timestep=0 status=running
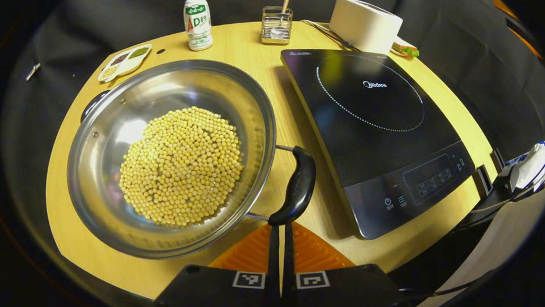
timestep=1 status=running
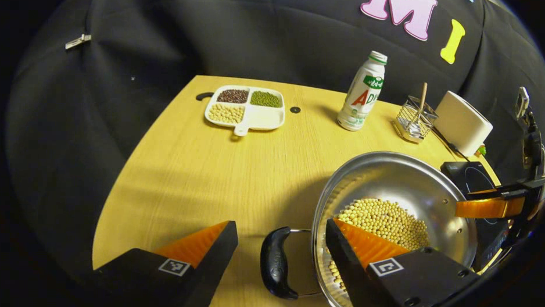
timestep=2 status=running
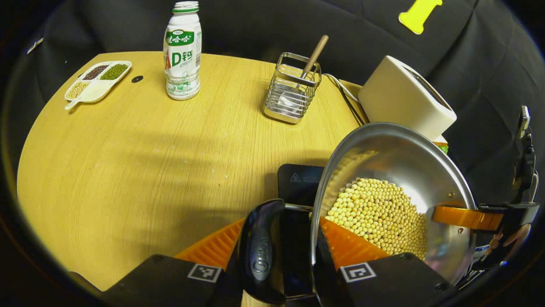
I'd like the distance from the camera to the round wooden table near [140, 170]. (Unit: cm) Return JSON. {"estimate_cm": 20.9}
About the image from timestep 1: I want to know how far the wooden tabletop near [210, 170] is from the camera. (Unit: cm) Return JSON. {"estimate_cm": 25.6}
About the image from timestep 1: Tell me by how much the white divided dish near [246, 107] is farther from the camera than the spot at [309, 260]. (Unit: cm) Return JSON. {"estimate_cm": 17.7}
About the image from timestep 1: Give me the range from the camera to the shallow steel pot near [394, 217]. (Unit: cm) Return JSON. {"estimate_cm": 23.1}
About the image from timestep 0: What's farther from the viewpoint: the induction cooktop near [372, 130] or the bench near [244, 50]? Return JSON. {"estimate": "bench"}
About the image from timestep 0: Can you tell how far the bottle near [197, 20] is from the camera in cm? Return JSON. {"estimate_cm": 29.6}
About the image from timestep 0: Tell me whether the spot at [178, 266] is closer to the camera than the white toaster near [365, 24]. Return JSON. {"estimate": true}
